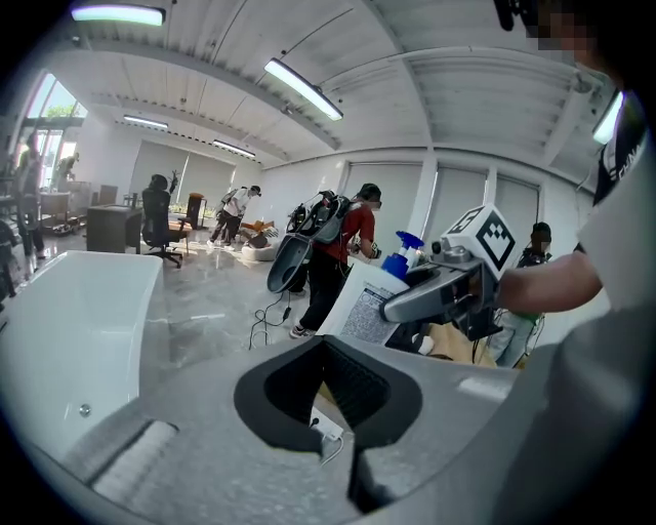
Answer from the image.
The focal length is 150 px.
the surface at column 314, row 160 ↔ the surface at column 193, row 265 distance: 3.58 metres.
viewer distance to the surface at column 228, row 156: 4.37 metres.
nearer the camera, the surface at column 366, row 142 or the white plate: White plate not visible.
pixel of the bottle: column 367, row 307
